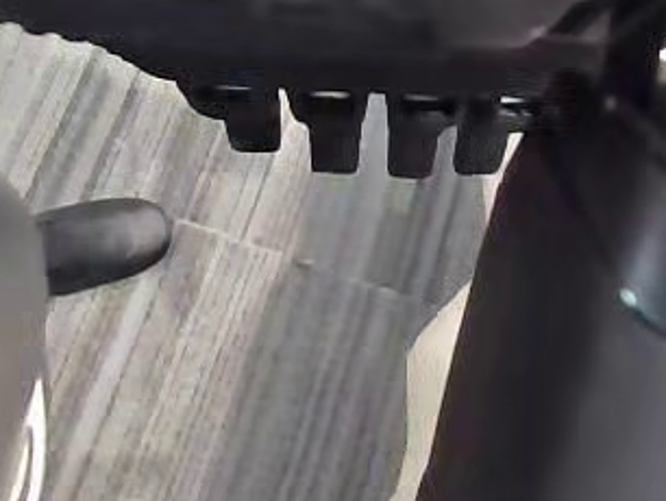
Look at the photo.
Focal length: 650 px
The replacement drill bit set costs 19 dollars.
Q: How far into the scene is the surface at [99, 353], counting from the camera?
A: Approximately 57.4 centimeters.
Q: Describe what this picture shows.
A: A close-up view shows black machine parts, including a row of blunt dark prongs and a rounded dark tip, above a grey striped floor.
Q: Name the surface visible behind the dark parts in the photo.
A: A grey, streaky striped floor
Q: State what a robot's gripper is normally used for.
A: A gripper is normally used for grasping, holding and moving objects.
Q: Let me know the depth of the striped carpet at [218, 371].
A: I'd estimate 59.1 centimeters.
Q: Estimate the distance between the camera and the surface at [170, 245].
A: Around 59.2 centimeters.
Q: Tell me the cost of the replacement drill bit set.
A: The replacement drill bit set costs 19 dollars.
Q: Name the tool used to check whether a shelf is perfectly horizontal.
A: A spirit level
